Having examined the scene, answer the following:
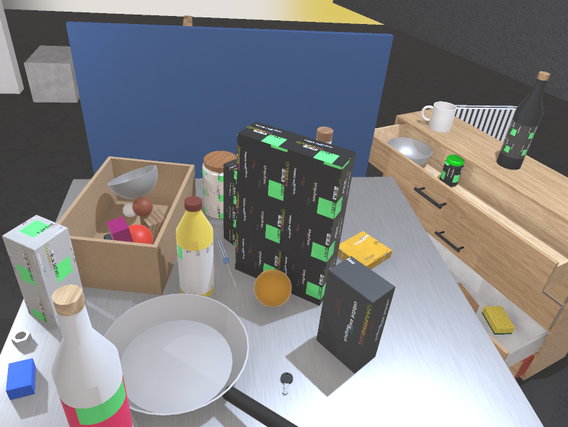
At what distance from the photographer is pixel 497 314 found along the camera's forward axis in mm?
1581

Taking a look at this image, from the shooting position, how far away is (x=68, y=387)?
54.0 centimetres

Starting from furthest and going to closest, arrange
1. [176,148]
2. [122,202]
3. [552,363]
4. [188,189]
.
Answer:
1. [552,363]
2. [176,148]
3. [122,202]
4. [188,189]

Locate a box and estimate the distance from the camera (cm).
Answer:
[364, 250], 104.3 cm

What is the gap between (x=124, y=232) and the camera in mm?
910

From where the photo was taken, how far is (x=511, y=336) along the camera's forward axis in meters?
1.551

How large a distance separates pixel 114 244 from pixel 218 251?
0.248 meters

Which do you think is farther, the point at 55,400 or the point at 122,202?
the point at 122,202

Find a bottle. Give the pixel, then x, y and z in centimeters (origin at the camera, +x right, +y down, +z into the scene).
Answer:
[195,250], at (-15.7, 6.6, 84.3)

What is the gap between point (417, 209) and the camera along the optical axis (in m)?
1.811

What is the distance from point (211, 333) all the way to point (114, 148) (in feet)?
2.708

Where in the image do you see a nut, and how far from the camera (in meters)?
[19, 335], 0.813 meters

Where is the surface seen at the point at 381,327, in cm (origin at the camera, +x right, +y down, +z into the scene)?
(16.2, 18.9, 78.6)

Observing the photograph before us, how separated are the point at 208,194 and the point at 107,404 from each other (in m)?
0.590

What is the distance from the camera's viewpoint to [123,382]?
1.974 ft

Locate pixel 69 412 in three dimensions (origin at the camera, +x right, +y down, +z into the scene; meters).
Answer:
(-0.259, 0.239, 0.572)

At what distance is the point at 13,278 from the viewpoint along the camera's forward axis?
1770mm

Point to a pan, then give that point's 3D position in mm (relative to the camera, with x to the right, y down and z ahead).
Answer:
(186, 358), at (-165, 244, 803)

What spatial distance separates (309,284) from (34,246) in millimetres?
477

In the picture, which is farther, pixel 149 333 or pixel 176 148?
pixel 176 148

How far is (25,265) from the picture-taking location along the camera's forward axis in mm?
772
